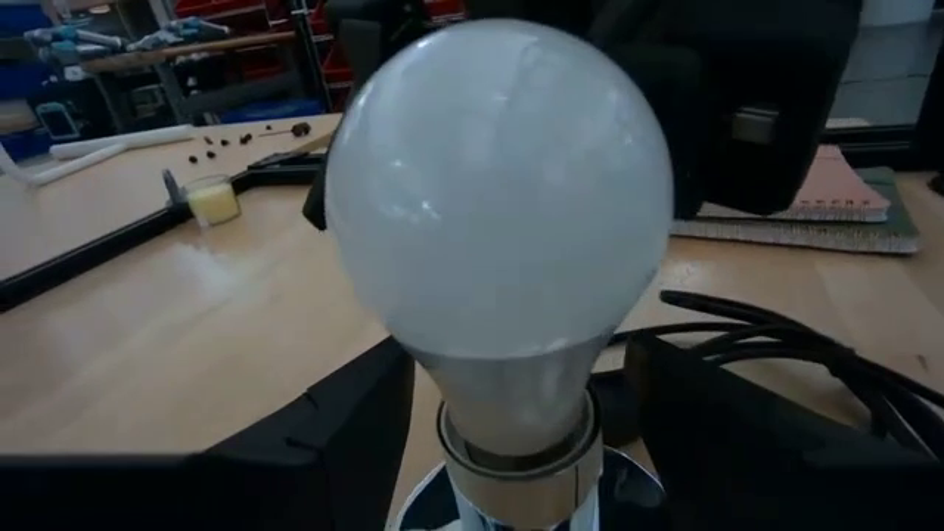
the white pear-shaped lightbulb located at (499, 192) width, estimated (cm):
5
